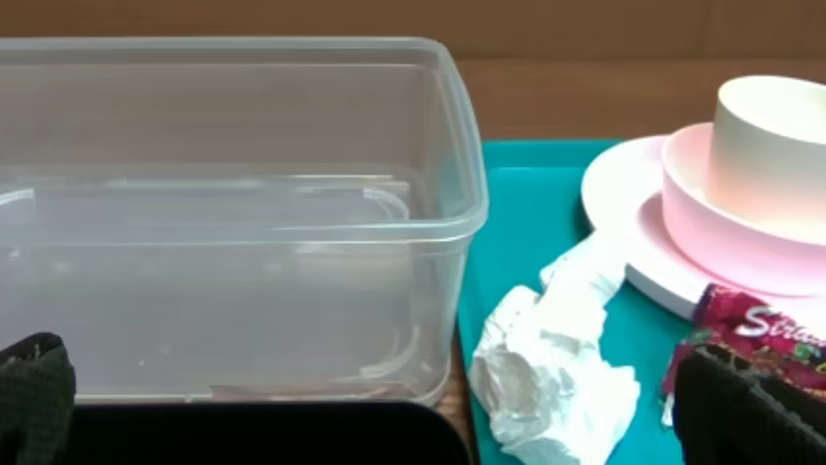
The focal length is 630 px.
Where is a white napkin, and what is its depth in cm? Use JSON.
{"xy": [558, 397], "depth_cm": 22.1}
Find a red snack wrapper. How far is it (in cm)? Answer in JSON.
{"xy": [739, 325], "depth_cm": 25.3}
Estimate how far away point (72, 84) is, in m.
0.385
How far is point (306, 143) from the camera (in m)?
0.412
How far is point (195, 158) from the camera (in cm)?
42.0
